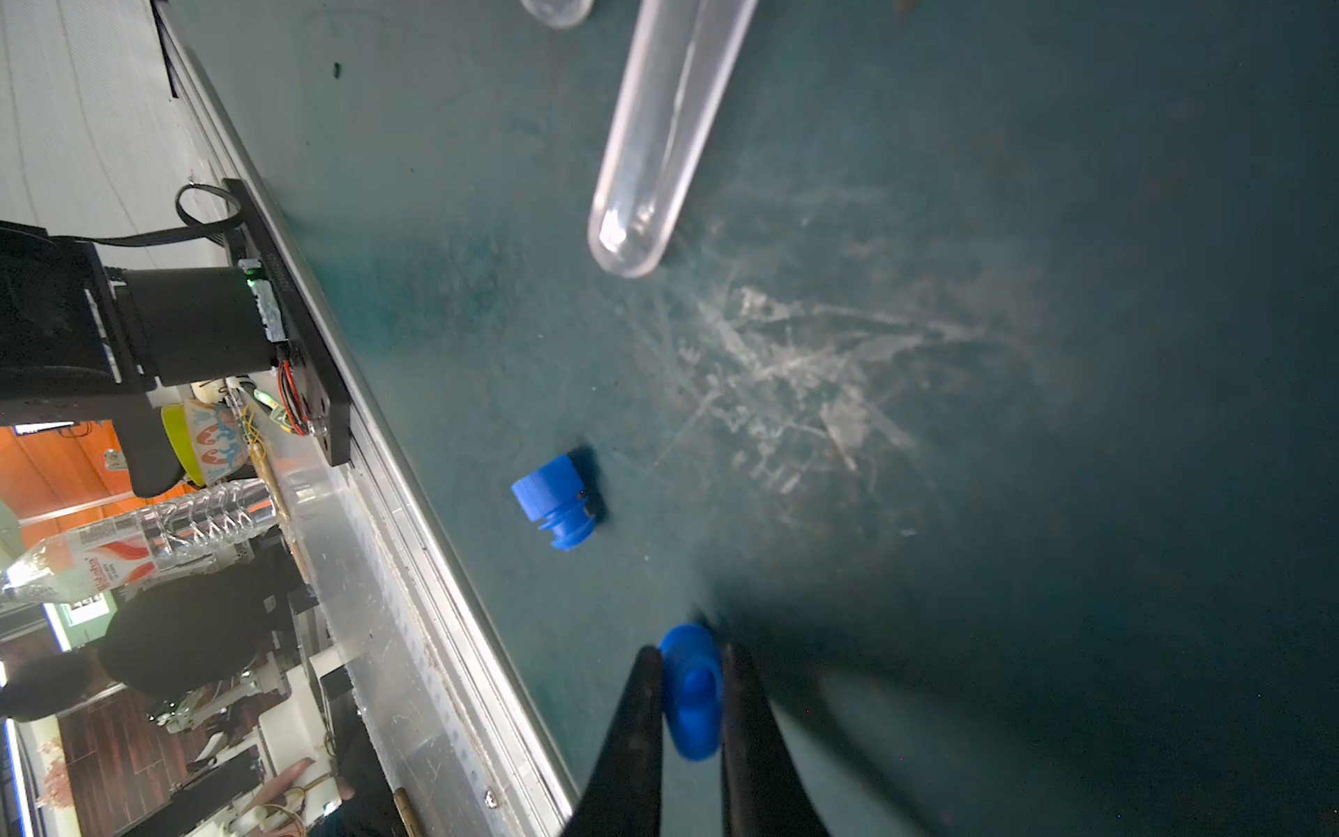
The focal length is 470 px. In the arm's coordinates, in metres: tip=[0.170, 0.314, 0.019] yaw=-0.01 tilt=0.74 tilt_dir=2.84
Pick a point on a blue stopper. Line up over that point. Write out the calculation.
Blue stopper: at (694, 717)
Going straight down, the gripper lands at: (687, 675)
Offset right in the picture ~ 0.008 m
Offset up in the picture ~ 0.002 m
Picture right, in the arm's axes = (cos(yaw), sin(yaw)) = (cos(-0.01), sin(-0.01)) = (1.000, -0.010)
Picture up, in the arm's axes = (-sin(yaw), cos(yaw)) = (0.010, 1.000)
Move = offset right * picture right + offset up * picture up = 0.008 * (1.000, -0.010) + 0.002 * (0.010, 1.000) = (0.008, 0.002) m
Goal = tip + move = (0.170, 0.314) + (0.008, 0.002) = (0.178, 0.316) m
Length of the move = sqrt(0.008**2 + 0.002**2) = 0.008 m
Lined up before the move (within 0.02 m)? 0.008 < 0.02, so yes
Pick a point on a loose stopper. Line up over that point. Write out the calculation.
Loose stopper: at (553, 509)
Going straight down, the gripper lands at: (687, 675)
Offset right in the picture ~ -0.040 m
Offset up in the picture ~ 0.023 m
Picture right, in the arm's axes = (cos(yaw), sin(yaw)) = (cos(-0.01), sin(-0.01)) = (1.000, -0.010)
Picture up, in the arm's axes = (-sin(yaw), cos(yaw)) = (0.010, 1.000)
Move = offset right * picture right + offset up * picture up = -0.040 * (1.000, -0.010) + 0.023 * (0.010, 1.000) = (-0.040, 0.023) m
Goal = tip + move = (0.170, 0.314) + (-0.040, 0.023) = (0.130, 0.337) m
Length of the move = sqrt((-0.040)**2 + 0.023**2) = 0.046 m
Lined up before the move (within 0.02 m)? 0.046 >= 0.02, so no
